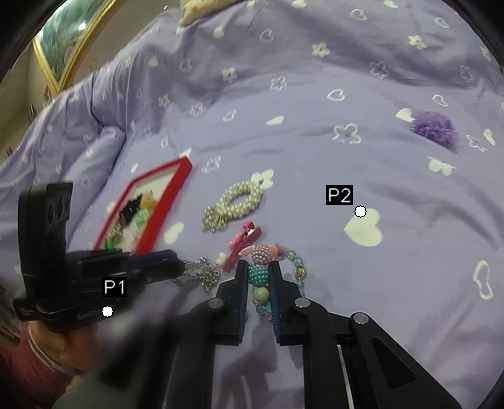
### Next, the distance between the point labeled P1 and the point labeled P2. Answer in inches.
That's roughly 9.0 inches.

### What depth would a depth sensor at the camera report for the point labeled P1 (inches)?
Looks like 3.6 inches.

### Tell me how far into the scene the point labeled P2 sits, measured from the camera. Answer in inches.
I'd say 6.7 inches.

